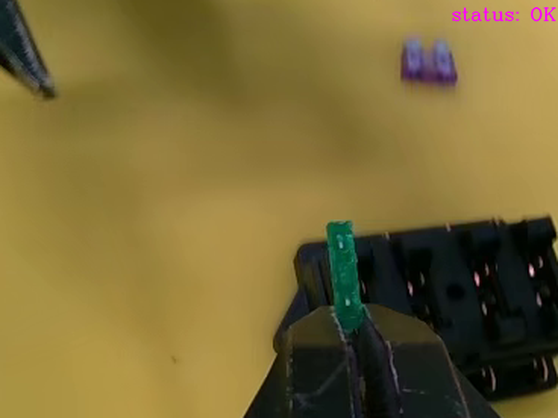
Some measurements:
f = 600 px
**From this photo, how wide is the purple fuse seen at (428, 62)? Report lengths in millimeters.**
18 mm

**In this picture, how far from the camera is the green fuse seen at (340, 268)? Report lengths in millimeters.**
101 mm

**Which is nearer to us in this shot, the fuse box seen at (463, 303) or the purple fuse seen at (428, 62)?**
the fuse box

